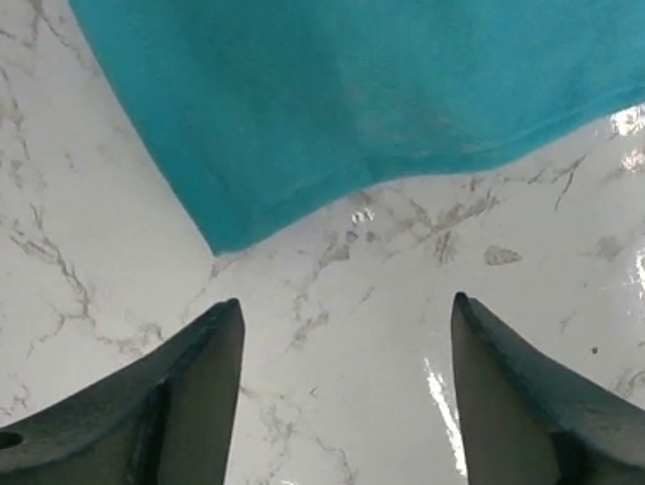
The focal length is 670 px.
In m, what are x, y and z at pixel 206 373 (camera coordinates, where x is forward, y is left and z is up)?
(0.112, 0.019, -0.022)

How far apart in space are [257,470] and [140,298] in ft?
0.275

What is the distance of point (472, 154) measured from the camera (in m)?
0.166

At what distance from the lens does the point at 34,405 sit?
223mm

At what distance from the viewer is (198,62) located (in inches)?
6.14

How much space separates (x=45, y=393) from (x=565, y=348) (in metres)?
0.168

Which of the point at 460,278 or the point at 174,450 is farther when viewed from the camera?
the point at 460,278

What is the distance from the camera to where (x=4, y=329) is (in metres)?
0.205

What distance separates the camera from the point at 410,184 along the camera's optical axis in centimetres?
17.8

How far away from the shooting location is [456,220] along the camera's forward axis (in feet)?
0.603

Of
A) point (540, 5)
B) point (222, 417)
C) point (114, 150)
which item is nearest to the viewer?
point (222, 417)

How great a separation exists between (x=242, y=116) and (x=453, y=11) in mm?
56

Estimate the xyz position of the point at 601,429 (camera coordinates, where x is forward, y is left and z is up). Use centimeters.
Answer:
(7.6, -3.2, -2.2)

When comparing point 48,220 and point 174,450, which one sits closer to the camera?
point 174,450

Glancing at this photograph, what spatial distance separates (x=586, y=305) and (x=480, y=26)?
0.095 m

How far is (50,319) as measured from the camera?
0.203 meters

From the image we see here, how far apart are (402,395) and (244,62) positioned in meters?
0.122

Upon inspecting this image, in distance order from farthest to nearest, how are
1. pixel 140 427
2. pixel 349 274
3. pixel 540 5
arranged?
pixel 349 274, pixel 540 5, pixel 140 427

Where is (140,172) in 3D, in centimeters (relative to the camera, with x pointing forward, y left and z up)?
(17.6, 4.7, 1.8)

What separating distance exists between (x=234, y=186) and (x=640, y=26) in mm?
105

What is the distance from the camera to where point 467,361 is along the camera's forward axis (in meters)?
0.127

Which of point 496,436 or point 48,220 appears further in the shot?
point 48,220

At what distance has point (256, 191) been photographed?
0.170 meters
